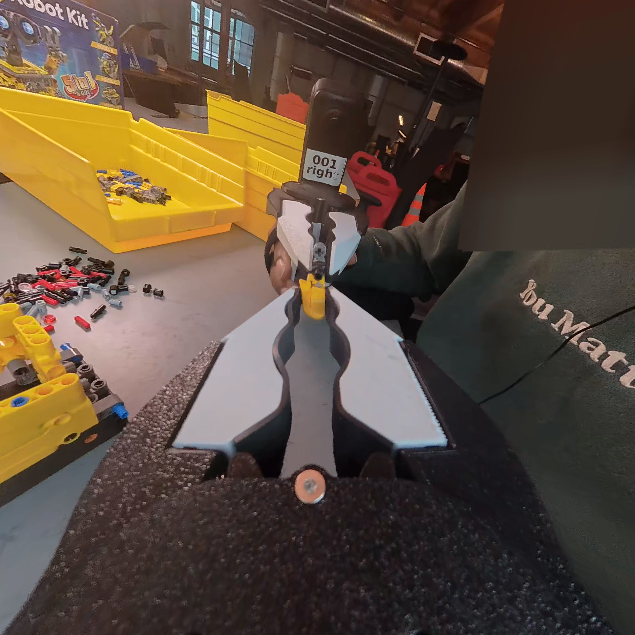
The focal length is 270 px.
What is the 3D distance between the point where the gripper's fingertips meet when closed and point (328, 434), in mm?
132

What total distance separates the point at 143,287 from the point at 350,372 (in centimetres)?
28.3

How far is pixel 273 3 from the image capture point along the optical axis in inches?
157.48

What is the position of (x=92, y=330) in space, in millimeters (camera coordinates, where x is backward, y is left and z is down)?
(-231, 195, 11)

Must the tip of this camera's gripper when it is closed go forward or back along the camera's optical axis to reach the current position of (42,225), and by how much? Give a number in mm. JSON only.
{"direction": "forward", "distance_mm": 168}

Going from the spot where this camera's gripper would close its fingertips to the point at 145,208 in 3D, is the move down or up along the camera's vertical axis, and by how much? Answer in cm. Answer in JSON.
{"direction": "up", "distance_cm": 16.0}

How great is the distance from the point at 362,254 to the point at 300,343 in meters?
0.142

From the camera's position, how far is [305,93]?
4.280 metres

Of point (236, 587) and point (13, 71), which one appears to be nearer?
point (236, 587)

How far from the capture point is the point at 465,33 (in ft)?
14.071

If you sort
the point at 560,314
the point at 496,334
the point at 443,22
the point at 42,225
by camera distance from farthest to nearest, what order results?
the point at 443,22 → the point at 42,225 → the point at 496,334 → the point at 560,314

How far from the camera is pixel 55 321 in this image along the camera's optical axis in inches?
8.93

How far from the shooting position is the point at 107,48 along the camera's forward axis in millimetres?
494

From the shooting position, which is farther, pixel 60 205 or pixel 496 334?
pixel 60 205

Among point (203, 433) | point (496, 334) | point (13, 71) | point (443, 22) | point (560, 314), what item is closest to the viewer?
point (203, 433)

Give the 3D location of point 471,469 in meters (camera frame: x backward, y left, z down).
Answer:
(-0.059, -0.034, 0.034)

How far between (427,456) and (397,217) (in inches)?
52.53

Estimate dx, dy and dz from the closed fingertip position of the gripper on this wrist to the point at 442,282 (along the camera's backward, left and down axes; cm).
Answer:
(-24.3, -18.5, -3.7)

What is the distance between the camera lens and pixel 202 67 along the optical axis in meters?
3.720

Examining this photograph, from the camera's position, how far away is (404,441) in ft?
0.211

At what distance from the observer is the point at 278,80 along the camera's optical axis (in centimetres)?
417.1

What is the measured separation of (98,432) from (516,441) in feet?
0.890

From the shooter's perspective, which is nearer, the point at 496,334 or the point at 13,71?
the point at 496,334

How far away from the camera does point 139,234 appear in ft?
1.025

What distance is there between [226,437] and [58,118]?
60.4 centimetres

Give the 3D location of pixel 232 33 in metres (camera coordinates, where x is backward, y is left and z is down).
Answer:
(-3.870, 1.228, -4.120)

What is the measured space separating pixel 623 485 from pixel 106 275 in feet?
1.389
